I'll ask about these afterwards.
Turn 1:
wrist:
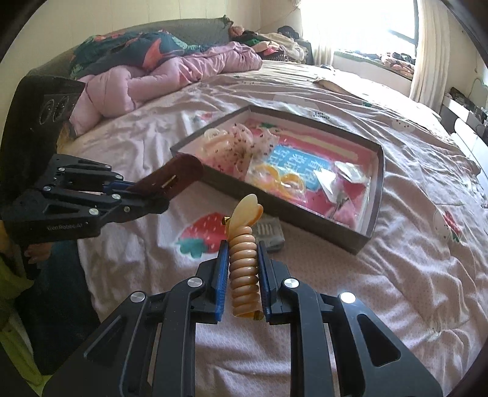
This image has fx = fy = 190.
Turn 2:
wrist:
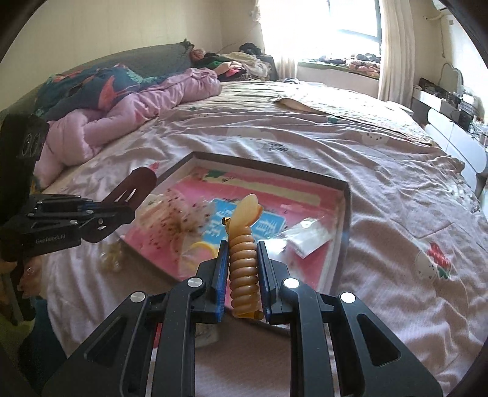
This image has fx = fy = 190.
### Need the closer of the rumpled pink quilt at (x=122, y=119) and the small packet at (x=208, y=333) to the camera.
small packet

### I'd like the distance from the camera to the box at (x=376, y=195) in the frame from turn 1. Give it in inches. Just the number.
7.7

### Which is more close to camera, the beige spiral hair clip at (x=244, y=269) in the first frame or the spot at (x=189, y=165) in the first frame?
beige spiral hair clip at (x=244, y=269) in the first frame

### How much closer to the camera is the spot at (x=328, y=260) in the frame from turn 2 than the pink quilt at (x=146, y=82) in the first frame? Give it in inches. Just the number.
16.0

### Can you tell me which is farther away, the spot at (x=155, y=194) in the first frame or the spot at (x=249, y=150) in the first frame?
spot at (x=249, y=150) in the first frame

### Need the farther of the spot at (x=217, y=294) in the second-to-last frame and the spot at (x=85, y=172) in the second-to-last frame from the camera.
spot at (x=85, y=172) in the second-to-last frame

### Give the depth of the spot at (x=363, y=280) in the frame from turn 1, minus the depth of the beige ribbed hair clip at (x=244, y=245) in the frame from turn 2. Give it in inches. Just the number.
1.5

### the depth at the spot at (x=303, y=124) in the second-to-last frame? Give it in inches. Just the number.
13.5

